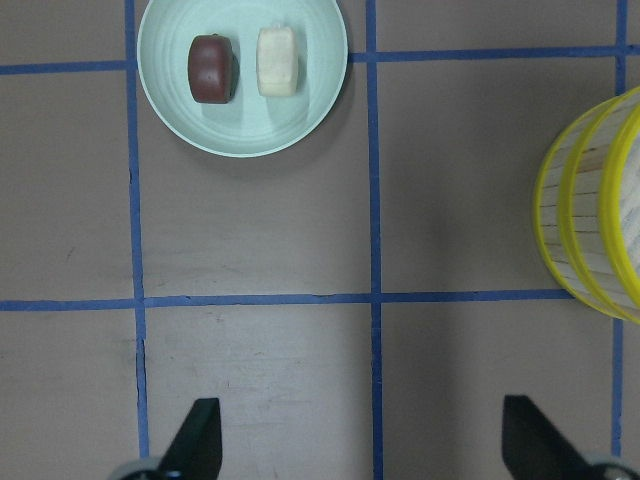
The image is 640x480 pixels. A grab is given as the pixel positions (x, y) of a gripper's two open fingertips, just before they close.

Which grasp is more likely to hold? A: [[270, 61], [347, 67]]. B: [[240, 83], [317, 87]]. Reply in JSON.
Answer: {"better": "B", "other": "finger_hits_object"}

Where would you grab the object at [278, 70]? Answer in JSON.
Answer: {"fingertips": [[249, 70], [310, 69]]}

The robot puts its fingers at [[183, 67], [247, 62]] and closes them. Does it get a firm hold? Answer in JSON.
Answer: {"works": true}

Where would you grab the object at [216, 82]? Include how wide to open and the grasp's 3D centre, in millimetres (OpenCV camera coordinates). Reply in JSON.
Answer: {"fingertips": [[186, 73], [245, 75]], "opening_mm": 58, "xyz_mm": [-106, -161, 452]}

